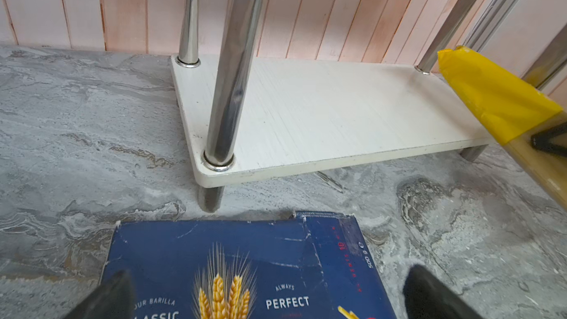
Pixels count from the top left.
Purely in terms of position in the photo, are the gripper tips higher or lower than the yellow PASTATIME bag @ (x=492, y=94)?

lower

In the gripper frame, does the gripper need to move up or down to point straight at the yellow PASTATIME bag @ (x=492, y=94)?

down

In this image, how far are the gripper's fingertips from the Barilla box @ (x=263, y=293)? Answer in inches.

around 3.5 inches

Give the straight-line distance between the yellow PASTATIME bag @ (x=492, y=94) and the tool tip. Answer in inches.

around 15.8 inches

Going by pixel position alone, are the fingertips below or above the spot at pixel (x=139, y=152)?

below

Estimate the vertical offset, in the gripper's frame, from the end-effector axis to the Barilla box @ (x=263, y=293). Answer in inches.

down by 3.0 inches

